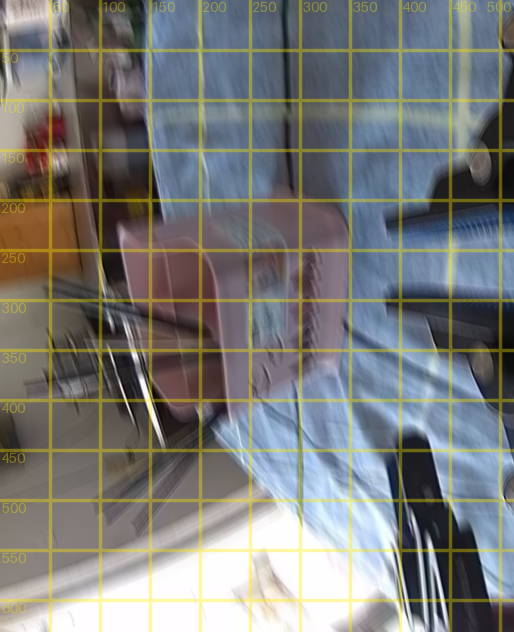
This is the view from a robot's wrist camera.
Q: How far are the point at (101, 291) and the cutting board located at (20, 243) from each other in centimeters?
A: 47.0 centimetres
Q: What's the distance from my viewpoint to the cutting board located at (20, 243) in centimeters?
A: 139.2 centimetres
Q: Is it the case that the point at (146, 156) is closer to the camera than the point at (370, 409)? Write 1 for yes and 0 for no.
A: 0
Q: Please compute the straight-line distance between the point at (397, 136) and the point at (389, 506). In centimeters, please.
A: 32.6 centimetres
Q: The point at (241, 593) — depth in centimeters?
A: 350.3 centimetres
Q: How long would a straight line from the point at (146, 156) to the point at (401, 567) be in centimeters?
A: 150.9 centimetres
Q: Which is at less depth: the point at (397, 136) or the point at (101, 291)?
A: The point at (397, 136)
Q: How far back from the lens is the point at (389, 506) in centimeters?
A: 36.4 centimetres
